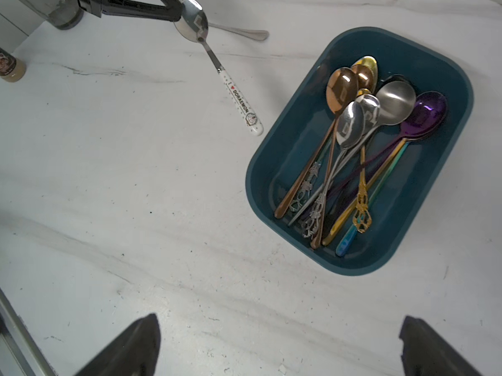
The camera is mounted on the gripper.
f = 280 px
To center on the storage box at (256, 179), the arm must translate left.
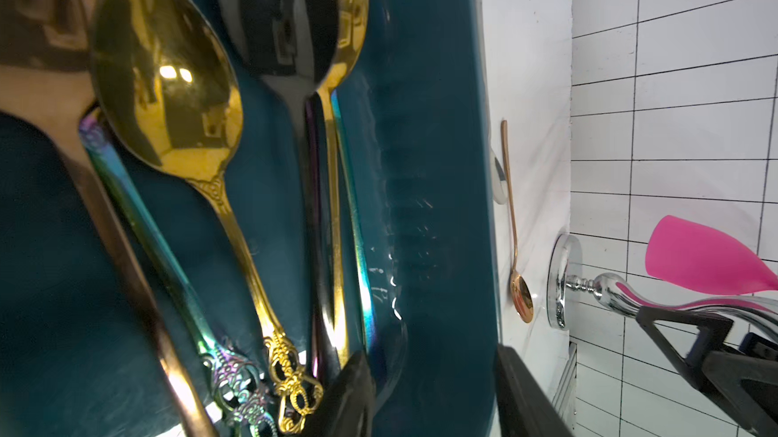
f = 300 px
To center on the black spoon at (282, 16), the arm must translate left.
